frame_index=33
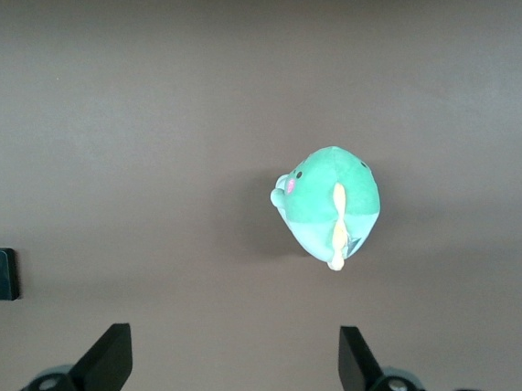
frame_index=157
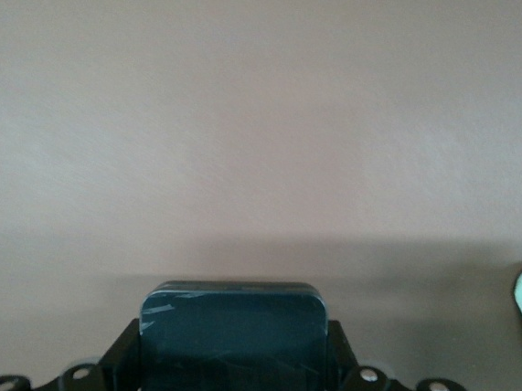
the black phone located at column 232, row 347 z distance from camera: 15.4 cm
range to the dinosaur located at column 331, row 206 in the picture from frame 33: 35.6 cm
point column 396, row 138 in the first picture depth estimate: 52.1 cm
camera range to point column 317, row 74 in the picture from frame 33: 51.6 cm
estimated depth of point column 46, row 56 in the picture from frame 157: 20.3 cm
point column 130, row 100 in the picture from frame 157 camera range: 20.5 cm
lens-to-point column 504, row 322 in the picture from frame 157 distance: 21.4 cm
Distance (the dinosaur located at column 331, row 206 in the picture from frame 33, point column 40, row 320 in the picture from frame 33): 52.6 cm
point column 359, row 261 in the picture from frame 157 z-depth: 21.0 cm
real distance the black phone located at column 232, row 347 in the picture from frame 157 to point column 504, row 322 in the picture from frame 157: 17.4 cm
